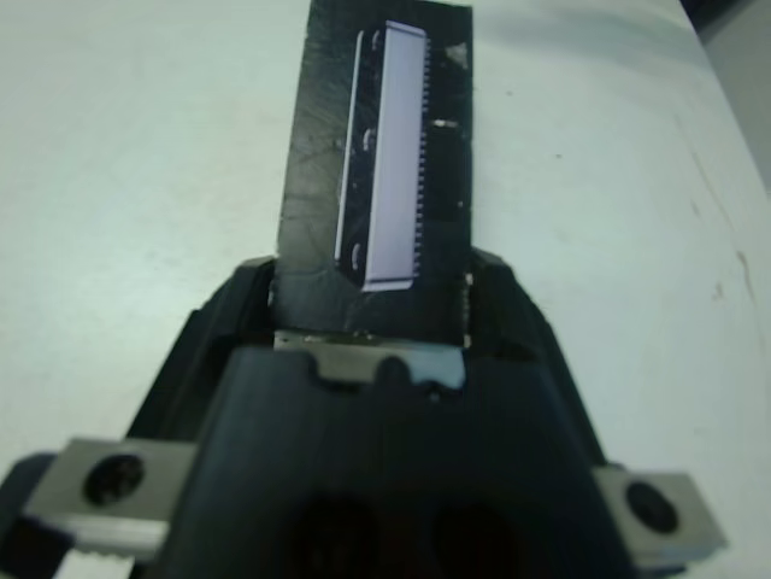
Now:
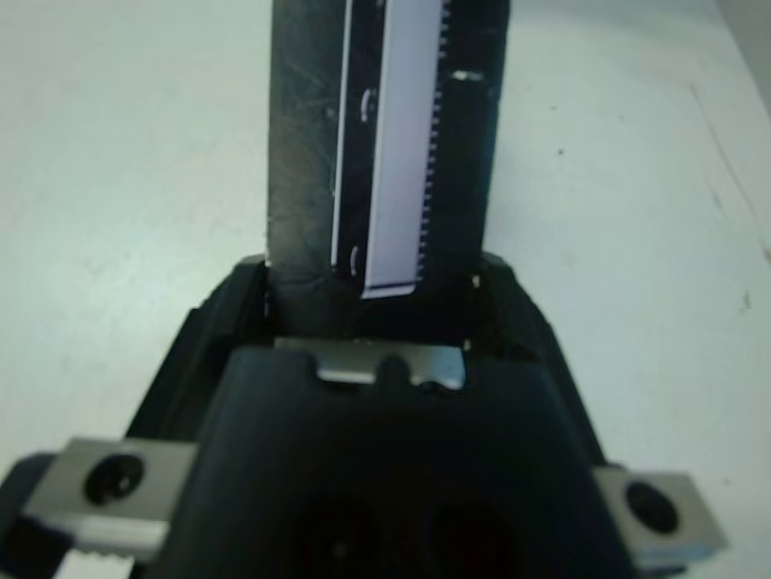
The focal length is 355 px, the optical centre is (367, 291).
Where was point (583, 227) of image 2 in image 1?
[568, 215]
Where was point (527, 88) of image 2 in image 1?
[526, 106]
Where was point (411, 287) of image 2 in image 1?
moved
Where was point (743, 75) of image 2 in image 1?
[729, 112]
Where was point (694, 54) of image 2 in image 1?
[681, 93]
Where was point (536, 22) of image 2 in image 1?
[538, 58]
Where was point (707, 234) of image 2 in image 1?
[683, 234]
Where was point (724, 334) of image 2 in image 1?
[696, 316]
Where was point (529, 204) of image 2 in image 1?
[521, 193]
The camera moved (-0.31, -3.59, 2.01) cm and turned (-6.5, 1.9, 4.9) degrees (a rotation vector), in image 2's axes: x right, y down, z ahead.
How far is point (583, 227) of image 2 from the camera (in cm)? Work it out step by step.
Match in image 1: (568, 215)
Lens distortion: small
With the camera's turn undone = (568, 215) rotated by (6.5, -1.9, -4.9) degrees = (550, 157)
Shift in y = 157 - 227 = -70 px
Pixels from centre = 157 - 291 = -134 px
Depth = (focal length × move down - pixels from centre × move ahead) / shift = (355 × (-3.59) - (-134) × 2.01) / (-70) = (-1274.45 - (-269.34)) / (-70) = -1005.11 / (-70) = 14.4 cm
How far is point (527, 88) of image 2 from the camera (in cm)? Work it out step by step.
Match in image 1: (526, 106)
Lens distortion: small
With the camera's turn undone = (526, 106) rotated by (6.5, -1.9, -4.9) degrees = (504, 41)
Shift in y = 41 - 88 = -47 px
Pixels from centre = 41 - 291 = -250 px
Depth = (focal length × move down - pixels from centre × move ahead) / shift = (355 × (-3.59) - (-250) × 2.01) / (-47) = (-1274.45 - (-502.5)) / (-47) = -771.95 / (-47) = 16.4 cm
